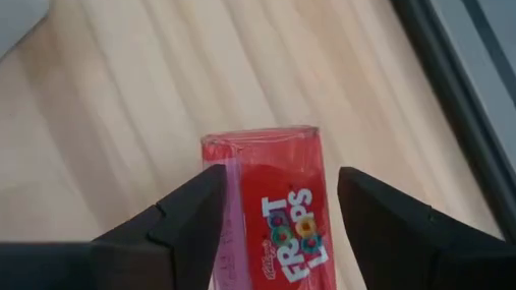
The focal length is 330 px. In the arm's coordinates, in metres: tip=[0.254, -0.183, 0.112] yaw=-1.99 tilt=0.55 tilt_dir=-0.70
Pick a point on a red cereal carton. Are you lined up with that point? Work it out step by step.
Red cereal carton: pixel (275, 267)
Where the gripper would land: (288, 177)
Offset right in the picture ≈ -0.005 m
Offset up in the picture ≈ -0.028 m
Picture right, in the arm's axes = (cos(yaw), sin(yaw)) = (cos(-1.99), sin(-1.99)) = (-0.407, -0.913)
Picture up, in the arm's axes = (-sin(yaw), cos(yaw)) = (0.913, -0.407)
Move = offset right · picture right + offset up · picture up = -0.005 · (-0.407, -0.913) + (-0.028) · (0.913, -0.407) = (-0.024, 0.016) m
Goal = tip + move = (0.254, -0.183) + (-0.024, 0.016) = (0.230, -0.167) m
Distance to move = √((-0.024)² + 0.016²) = 0.029 m
Lined up (within 0.02 m)? 0.029 ≥ 0.02, so no
